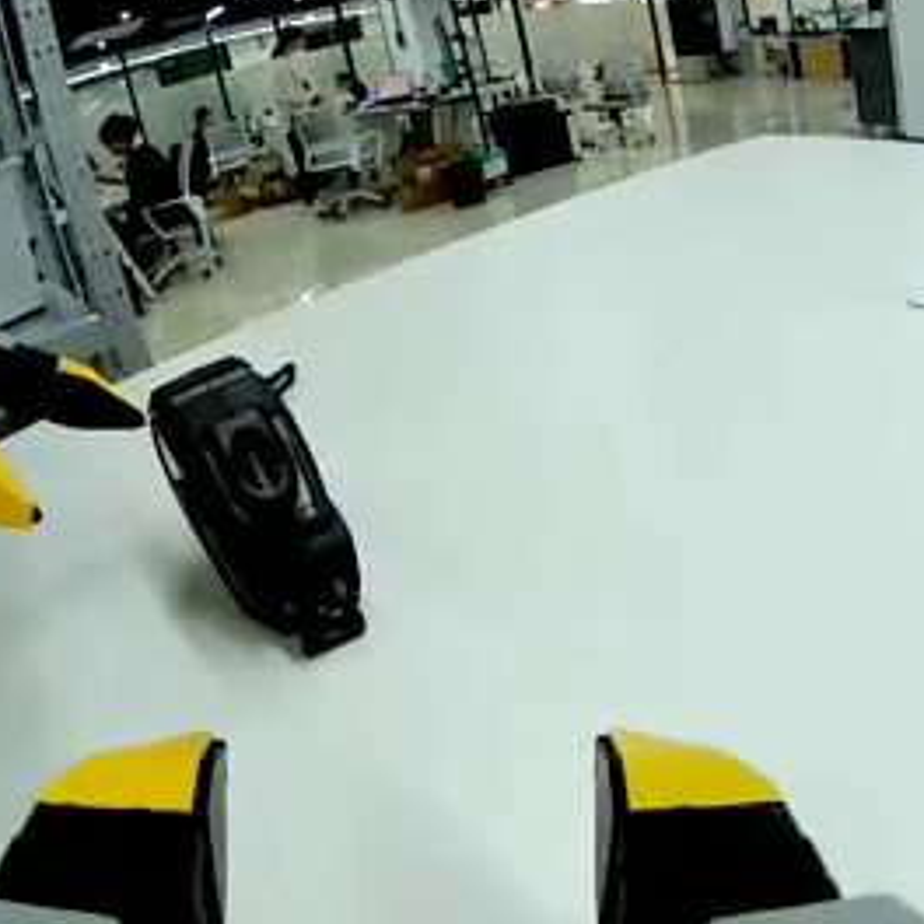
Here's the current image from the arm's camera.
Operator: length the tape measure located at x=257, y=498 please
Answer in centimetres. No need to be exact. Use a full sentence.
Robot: The length of the tape measure located at x=257, y=498 is about 11 cm.
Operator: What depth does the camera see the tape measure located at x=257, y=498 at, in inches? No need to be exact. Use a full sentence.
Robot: Seen from the camera, the tape measure located at x=257, y=498 lies at a depth of 9 in.
